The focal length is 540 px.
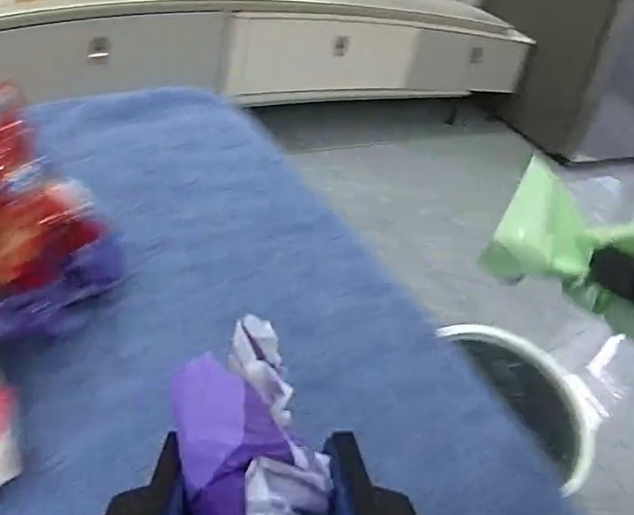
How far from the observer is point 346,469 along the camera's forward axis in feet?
0.320

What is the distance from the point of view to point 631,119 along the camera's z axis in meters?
1.922

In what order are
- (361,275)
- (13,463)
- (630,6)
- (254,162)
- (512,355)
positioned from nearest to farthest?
1. (13,463)
2. (361,275)
3. (254,162)
4. (512,355)
5. (630,6)

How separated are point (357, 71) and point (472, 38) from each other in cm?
46.5

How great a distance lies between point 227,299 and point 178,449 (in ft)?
0.654

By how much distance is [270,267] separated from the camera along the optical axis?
0.325 metres

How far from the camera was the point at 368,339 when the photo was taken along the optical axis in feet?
0.978

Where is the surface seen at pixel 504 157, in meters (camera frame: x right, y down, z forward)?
(0.648, -0.350, 1.755)

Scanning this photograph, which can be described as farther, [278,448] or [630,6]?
[630,6]

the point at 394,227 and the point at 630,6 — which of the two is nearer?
the point at 394,227

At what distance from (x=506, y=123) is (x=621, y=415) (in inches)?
52.41

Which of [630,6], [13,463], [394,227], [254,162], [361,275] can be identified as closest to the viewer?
[13,463]

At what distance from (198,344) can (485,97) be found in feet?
6.655

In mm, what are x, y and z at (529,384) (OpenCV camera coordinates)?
(277, 157, 641)

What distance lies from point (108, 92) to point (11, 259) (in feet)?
3.298

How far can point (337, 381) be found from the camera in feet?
0.890

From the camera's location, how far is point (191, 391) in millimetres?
108

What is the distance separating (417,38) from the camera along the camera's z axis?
1493mm

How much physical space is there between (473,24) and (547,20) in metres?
0.367

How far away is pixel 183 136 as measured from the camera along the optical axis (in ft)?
1.390

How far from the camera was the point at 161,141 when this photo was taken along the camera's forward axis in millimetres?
412

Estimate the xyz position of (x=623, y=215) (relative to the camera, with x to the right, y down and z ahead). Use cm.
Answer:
(111.6, -17.4, 171.5)

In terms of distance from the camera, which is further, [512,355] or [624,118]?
[624,118]
